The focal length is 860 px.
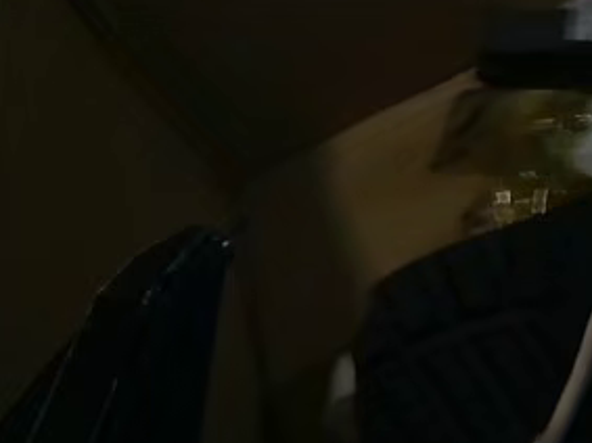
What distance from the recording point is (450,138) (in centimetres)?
32.8

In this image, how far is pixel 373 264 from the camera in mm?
309

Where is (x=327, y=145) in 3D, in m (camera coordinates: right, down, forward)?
(0.014, -0.033, 0.358)

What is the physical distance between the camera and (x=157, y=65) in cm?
31.6

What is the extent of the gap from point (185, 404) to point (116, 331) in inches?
0.53

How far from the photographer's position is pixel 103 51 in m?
0.301

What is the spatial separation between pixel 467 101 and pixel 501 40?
0.046m

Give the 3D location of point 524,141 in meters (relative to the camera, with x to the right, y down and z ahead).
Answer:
(0.081, -0.029, 0.293)

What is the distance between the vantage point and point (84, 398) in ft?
0.256

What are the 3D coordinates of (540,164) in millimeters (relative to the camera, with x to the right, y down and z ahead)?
(83, -20, 281)

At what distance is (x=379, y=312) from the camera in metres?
0.225

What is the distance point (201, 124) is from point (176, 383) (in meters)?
0.253

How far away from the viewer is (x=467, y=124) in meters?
0.324

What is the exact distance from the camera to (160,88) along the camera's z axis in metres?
0.322

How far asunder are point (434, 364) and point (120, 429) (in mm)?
134

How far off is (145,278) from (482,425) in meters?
0.121

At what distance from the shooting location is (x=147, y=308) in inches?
3.45
